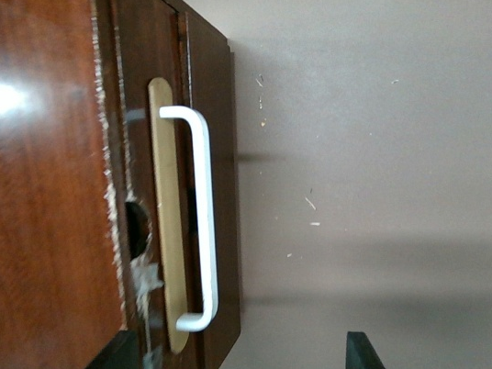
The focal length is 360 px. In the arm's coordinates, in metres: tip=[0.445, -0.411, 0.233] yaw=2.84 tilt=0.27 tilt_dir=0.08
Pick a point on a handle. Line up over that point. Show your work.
Handle: pixel (190, 321)
Going straight down, the gripper lands at: (310, 221)
Gap right in the image ≈ -0.069 m
Gap up in the image ≈ -0.041 m
Image right, in the arm's axes = (cos(yaw), sin(yaw)) = (cos(2.84), sin(2.84)) = (-0.955, 0.297)
Image up, in the arm's axes = (-sin(yaw), cos(yaw)) = (-0.297, -0.955)
Move = gap right * image right + gap up * image up = -0.069 * (-0.955, 0.297) + (-0.041) * (-0.297, -0.955) = (0.078, 0.019) m
Target = tip + move = (0.445, -0.411) + (0.078, 0.019) = (0.523, -0.392) m
Distance to move = sqrt(0.078^2 + 0.019^2) = 0.080 m
Already lined up (within 0.02 m)? 0.080 >= 0.02, so no
